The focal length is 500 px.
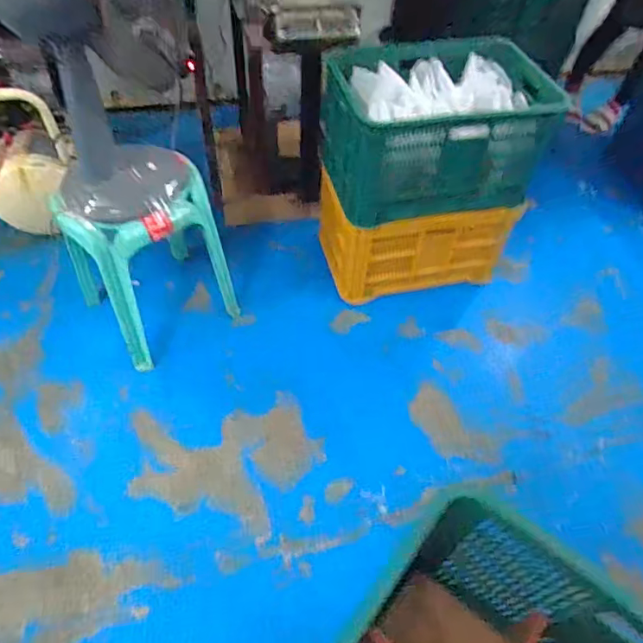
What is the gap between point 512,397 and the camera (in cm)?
136.7

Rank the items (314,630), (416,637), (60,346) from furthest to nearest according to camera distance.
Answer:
(60,346) > (314,630) > (416,637)

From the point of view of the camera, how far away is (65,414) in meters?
1.28

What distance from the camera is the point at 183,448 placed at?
120.7cm

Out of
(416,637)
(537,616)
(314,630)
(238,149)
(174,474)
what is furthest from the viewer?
(238,149)

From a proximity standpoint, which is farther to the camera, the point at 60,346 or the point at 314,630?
the point at 60,346

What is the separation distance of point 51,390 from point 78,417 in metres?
0.12

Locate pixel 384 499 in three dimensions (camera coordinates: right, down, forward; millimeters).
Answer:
(146, 415, 1167)

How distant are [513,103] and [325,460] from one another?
3.245 ft

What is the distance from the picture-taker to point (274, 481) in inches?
46.09

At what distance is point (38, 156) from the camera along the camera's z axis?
1.39m

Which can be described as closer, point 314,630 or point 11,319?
point 314,630

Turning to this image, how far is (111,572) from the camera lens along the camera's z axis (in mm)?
1023

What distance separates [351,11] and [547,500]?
1.27m

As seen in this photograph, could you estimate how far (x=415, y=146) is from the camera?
44.54 inches

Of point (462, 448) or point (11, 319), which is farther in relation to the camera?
point (11, 319)

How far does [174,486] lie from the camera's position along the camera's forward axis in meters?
1.15

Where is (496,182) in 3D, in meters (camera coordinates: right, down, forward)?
(0.447, -0.355, 1.284)

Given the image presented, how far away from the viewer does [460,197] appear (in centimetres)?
129.1

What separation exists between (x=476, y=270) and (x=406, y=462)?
2.036ft

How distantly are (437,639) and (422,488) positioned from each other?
46.5 centimetres

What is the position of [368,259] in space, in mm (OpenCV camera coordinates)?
(127, -167, 1357)

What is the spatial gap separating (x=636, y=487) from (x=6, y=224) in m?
1.86
